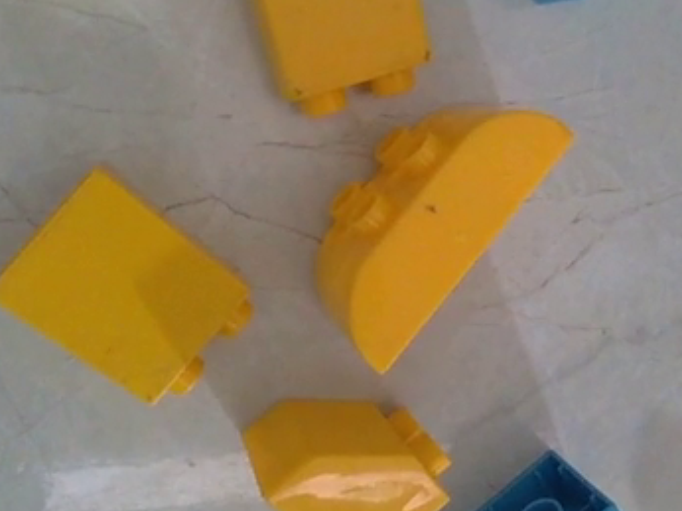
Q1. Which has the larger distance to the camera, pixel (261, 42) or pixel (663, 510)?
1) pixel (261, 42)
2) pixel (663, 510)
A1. 2)

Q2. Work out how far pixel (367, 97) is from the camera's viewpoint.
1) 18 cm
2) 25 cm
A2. 1)

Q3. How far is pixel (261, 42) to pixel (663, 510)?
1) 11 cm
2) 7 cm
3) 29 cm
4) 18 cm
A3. 4)

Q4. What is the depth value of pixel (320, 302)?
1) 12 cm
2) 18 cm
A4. 2)

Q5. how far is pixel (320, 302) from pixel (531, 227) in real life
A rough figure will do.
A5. 6 cm

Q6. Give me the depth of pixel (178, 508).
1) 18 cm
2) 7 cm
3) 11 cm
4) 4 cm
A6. 1)

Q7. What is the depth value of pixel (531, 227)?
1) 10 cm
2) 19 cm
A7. 2)

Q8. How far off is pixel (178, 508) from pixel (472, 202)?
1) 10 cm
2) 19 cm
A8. 1)

